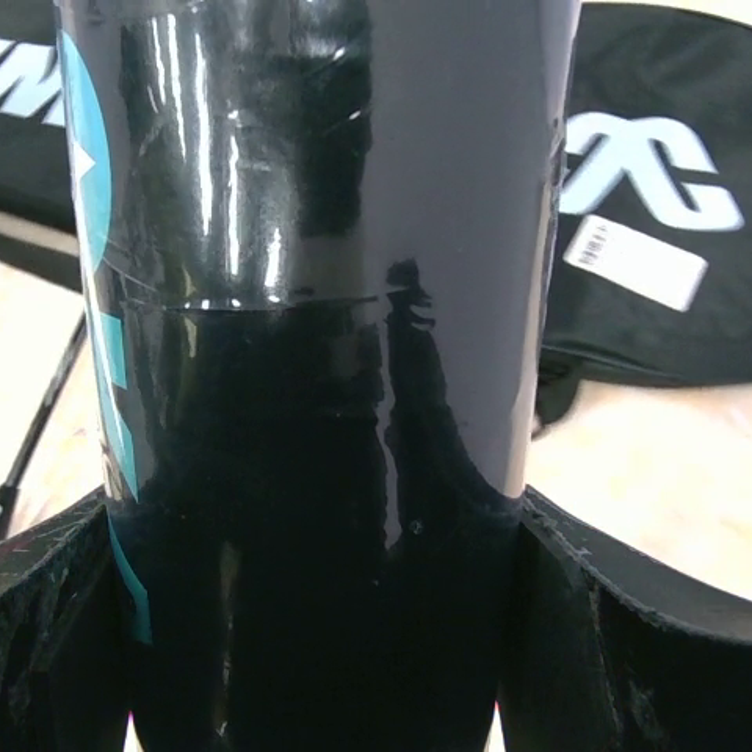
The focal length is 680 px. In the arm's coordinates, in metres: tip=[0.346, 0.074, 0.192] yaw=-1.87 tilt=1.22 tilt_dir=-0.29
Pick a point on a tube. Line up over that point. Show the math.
Tube: pixel (317, 140)
Spot straight below the gripper: (321, 473)
Offset right in the image ≈ 0.003 m
Offset up in the image ≈ 0.014 m
Image right, in the arm's axes = (cos(yaw), sin(yaw)) = (cos(-1.87), sin(-1.87)) = (-0.295, -0.956)
Image up, in the arm's axes = (-sin(yaw), cos(yaw)) = (0.956, -0.295)
Move = offset right × image right + offset up × image up = 0.003 × (-0.295, -0.956) + 0.014 × (0.956, -0.295) = (0.012, -0.007) m
Goal = tip + move = (0.346, 0.074) + (0.012, -0.007) = (0.358, 0.067) m
Length of the move = √(0.012² + (-0.007)²) = 0.014 m
Lined up before the move (within 0.02 m)? 0.014 < 0.02, so yes
